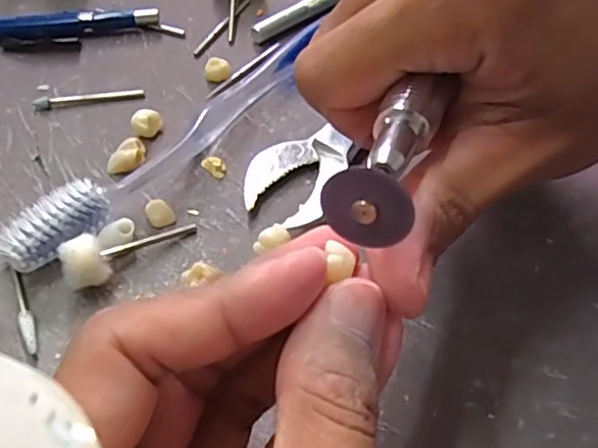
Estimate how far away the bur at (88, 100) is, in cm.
23.9
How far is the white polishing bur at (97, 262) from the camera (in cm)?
19.4
